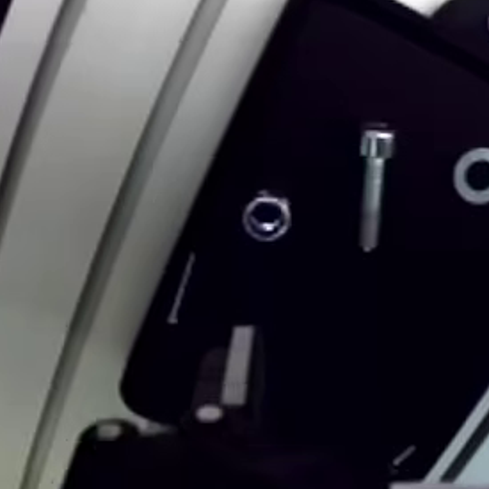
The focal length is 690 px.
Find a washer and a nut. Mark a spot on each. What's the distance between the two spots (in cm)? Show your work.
Washer: at (480, 175), depth ≈ 26.7 cm
Nut: at (265, 216), depth ≈ 26.6 cm
Gap in the image plane ≈ 8.8 cm
Depth gap = 26.7 - 26.6 = 0.1 cm
Straight-line distance = sqrt(gap in the image plane^2 + depth gap^2) = sqrt(8.8^2 + 0.1^2) = 8.8 cm
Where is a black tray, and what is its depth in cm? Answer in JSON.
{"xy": [473, 285], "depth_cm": 28.5}
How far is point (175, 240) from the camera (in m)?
0.278
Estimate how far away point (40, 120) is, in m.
0.258
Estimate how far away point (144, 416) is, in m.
0.293
